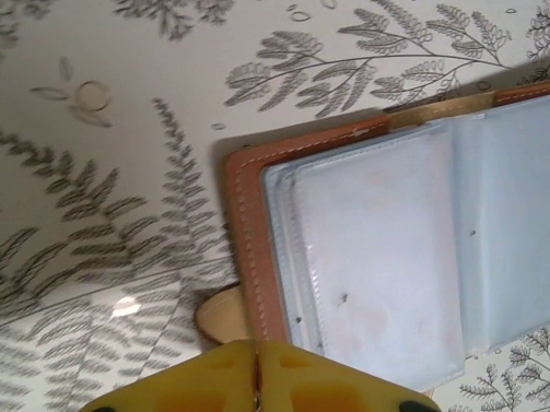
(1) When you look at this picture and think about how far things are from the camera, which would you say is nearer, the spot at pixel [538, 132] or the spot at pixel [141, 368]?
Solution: spot at pixel [141, 368]
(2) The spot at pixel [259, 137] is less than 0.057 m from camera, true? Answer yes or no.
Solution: no
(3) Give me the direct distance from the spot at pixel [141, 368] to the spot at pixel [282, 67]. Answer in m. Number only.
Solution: 0.098
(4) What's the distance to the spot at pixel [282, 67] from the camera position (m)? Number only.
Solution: 0.123
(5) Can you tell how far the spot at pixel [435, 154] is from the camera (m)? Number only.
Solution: 0.139
